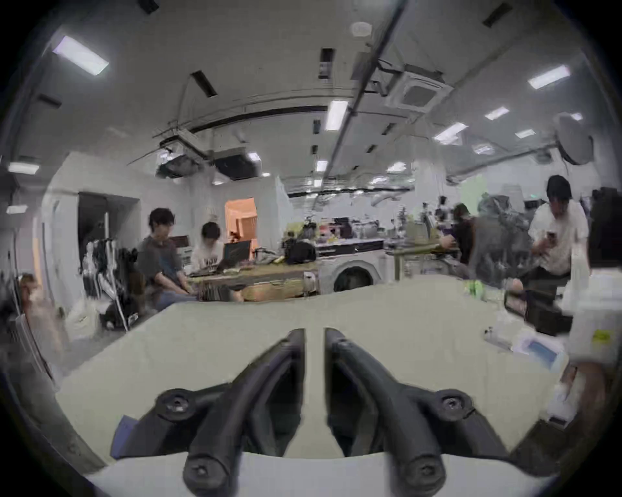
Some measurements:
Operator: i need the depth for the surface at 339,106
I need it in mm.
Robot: Maybe 2944 millimetres.
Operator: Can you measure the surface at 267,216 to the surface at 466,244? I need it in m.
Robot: They're about 5.895 metres apart.
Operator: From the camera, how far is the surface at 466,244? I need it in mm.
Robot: About 1212 millimetres.
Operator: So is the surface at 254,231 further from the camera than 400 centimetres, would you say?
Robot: yes
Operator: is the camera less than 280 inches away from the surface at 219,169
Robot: yes
